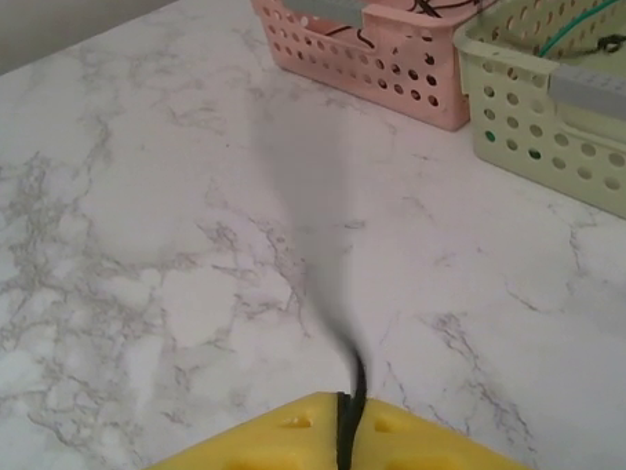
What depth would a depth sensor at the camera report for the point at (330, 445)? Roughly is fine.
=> Approx. 73 mm.
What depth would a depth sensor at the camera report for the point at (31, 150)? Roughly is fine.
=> Approx. 453 mm.
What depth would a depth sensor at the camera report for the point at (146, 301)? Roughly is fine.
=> Approx. 306 mm.
